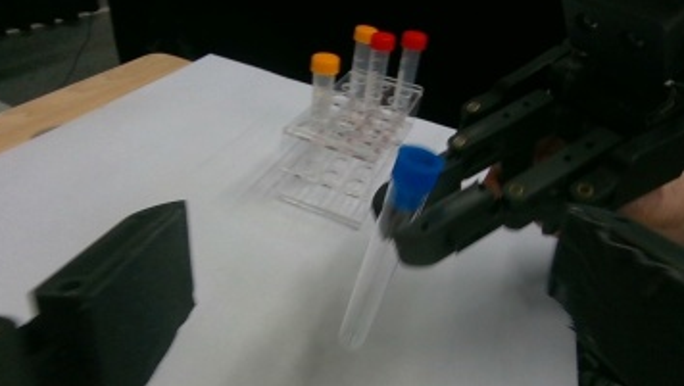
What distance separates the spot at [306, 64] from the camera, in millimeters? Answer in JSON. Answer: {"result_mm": 1138}
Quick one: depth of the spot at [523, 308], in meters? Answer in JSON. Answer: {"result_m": 0.319}
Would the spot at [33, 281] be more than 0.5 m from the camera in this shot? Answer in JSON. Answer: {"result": false}
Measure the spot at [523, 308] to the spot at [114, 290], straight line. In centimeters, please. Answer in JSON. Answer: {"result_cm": 31.5}
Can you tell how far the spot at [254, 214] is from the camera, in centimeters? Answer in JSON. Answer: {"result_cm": 35.5}
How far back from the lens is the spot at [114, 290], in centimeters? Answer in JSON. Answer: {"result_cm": 6.9}
